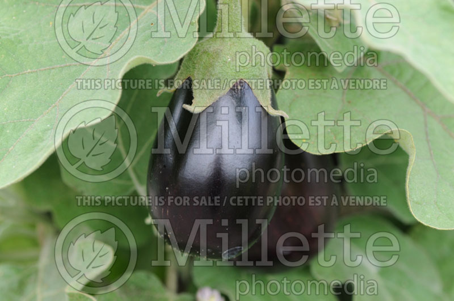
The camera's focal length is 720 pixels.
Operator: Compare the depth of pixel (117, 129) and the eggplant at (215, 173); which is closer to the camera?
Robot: The eggplant at (215, 173), I think.
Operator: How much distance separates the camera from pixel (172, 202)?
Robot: It's 53.0 centimetres away.
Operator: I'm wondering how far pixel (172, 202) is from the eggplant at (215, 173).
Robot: Best guess: 4.0 centimetres.
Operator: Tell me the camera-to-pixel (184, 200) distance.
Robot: It's roughly 52.6 centimetres from the lens.
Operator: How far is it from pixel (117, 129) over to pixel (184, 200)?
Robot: Roughly 15.1 centimetres in a straight line.
